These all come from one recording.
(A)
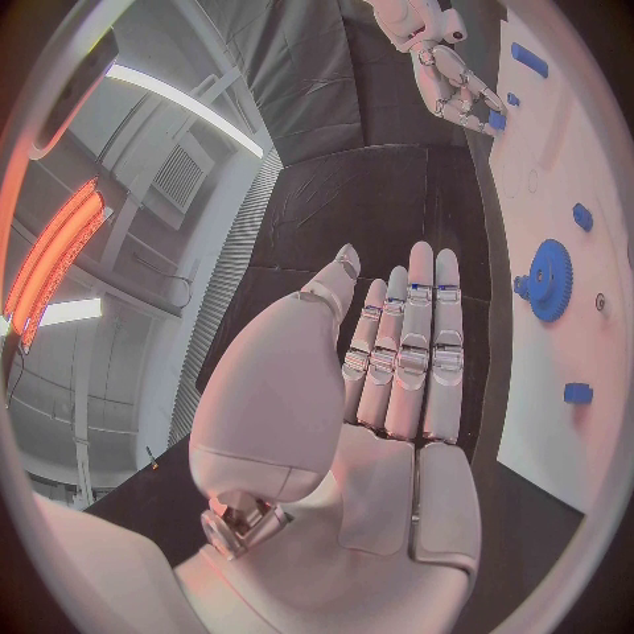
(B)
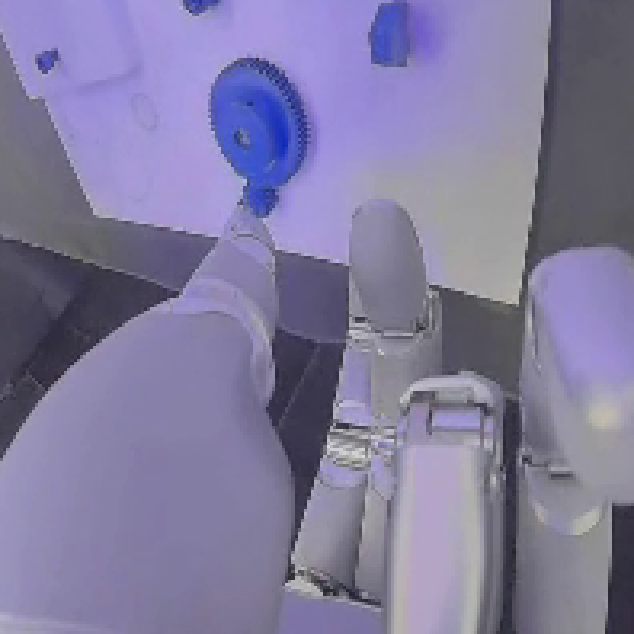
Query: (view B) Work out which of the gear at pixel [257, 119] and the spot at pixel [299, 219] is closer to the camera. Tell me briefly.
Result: The gear at pixel [257, 119], it seems.
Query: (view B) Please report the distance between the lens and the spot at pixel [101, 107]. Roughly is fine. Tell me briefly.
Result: 12 in, roughly.
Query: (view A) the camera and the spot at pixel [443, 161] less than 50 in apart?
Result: yes
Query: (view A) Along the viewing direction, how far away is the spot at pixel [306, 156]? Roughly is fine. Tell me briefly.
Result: 45 in, roughly.
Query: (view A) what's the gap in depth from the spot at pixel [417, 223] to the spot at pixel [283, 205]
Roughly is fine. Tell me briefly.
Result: Approximately 17 in.
